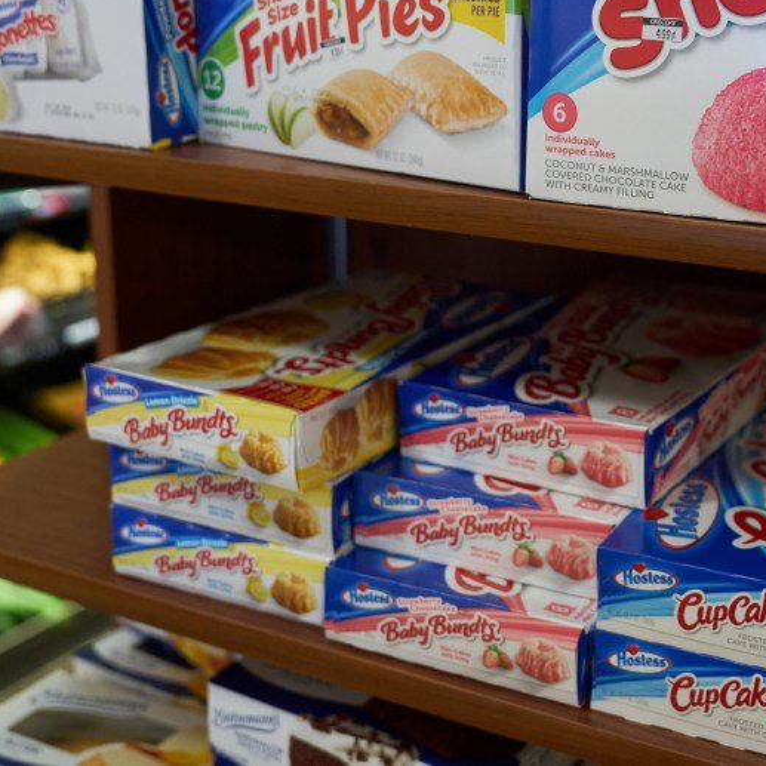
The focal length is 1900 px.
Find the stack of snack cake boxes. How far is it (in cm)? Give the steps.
Position in the image: (548, 470)
Opposite edges: (366, 648), (753, 294)
Span in pixels = √((753 − 366)² + (648 − 294)²) = 524 px
Real span ≈ 25.1 cm
Depth = focal length × real span ÷ span in pixels = 1900 × 25.1 ÷ 524 = 91.0 cm
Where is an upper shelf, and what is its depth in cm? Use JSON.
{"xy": [510, 217], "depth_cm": 82.8}
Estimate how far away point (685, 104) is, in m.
0.790
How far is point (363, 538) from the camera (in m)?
0.931
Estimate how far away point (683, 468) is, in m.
0.909
